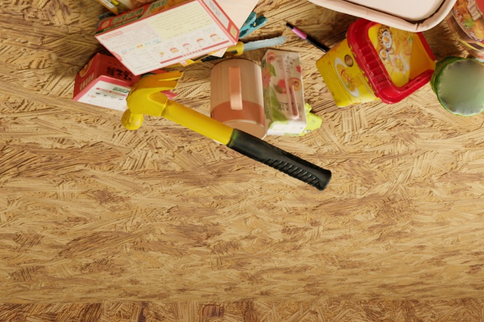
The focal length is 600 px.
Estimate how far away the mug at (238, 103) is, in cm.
87.0
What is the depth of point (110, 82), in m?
0.835
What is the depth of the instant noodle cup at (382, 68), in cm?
79.8
